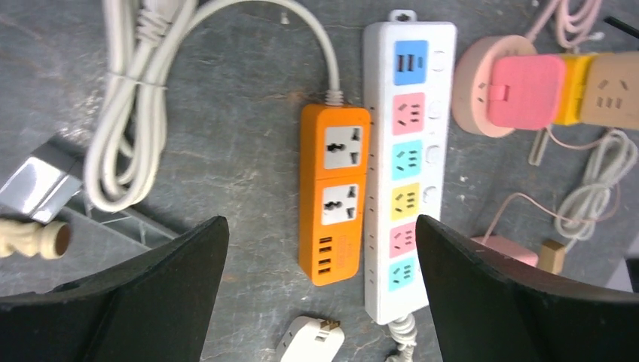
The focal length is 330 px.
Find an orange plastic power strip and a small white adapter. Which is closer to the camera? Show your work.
Orange plastic power strip: at (336, 126), depth ~ 25.3 cm
Small white adapter: at (311, 341), depth ~ 33.6 cm
Compare the depths: 25.3 < 33.6
Closer: orange plastic power strip
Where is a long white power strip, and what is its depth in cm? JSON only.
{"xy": [409, 45], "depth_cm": 26.1}
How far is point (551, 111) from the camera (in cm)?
28.2
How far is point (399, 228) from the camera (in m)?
0.32
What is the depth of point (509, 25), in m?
0.34
